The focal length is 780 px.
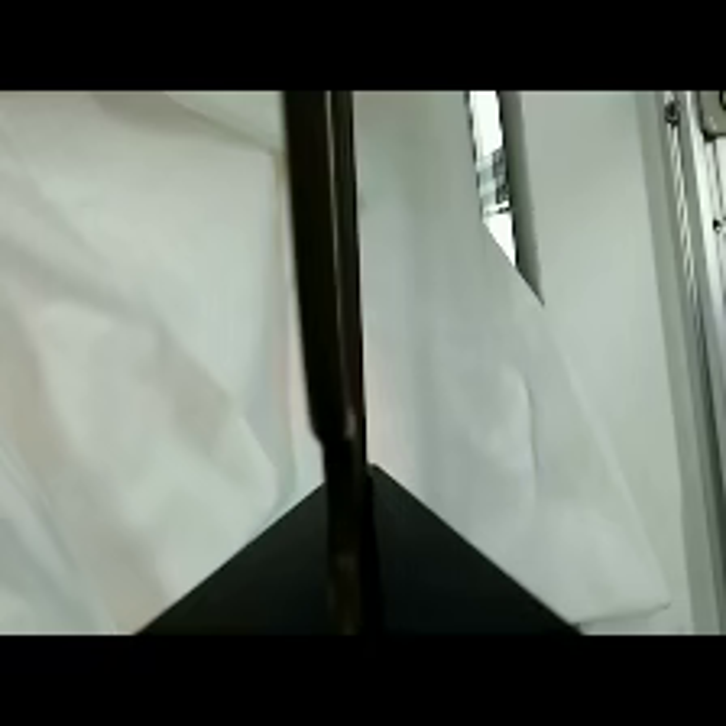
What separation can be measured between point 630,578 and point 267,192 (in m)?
0.227

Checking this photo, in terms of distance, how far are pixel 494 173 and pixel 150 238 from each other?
0.147 m

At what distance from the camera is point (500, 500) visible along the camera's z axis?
0.323 metres

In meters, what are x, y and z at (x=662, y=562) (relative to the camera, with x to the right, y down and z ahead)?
(0.146, 0.084, 0.350)

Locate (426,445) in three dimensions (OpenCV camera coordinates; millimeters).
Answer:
(35, 28, 314)

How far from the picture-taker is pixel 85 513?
272 mm

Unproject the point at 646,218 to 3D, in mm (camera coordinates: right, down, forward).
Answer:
(141, -72, 357)

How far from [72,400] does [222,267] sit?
72 millimetres

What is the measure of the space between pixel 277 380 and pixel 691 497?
20.3cm

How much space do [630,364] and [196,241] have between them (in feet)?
0.650

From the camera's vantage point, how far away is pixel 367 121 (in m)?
0.312

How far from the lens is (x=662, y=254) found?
359 mm

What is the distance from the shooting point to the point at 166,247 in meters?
0.287

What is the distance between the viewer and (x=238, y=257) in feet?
0.963

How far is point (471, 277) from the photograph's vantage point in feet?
1.065

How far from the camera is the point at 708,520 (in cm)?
36.1

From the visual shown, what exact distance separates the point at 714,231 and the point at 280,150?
21.2 centimetres

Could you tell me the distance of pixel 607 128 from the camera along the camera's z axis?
13.88 inches
